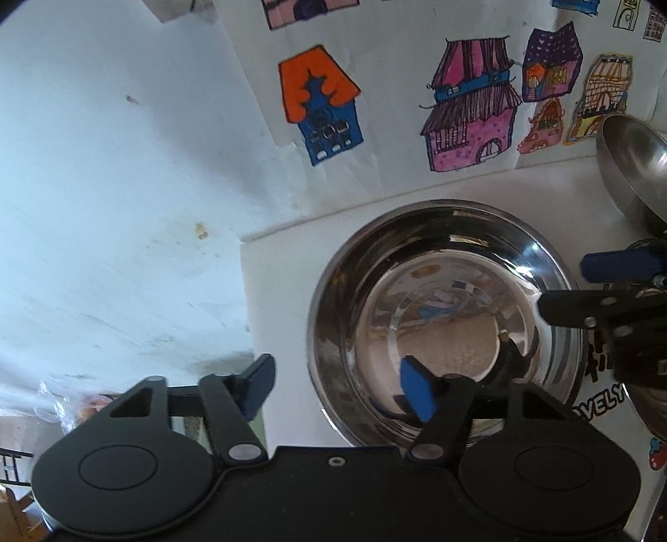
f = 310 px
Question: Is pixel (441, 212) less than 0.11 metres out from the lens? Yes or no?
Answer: no

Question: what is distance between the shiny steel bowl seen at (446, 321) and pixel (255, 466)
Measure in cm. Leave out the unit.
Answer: 15.4

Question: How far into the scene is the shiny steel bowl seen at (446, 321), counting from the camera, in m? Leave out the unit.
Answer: 0.183

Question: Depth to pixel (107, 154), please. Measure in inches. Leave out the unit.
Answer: 5.6

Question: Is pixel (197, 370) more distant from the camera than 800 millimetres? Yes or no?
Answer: no

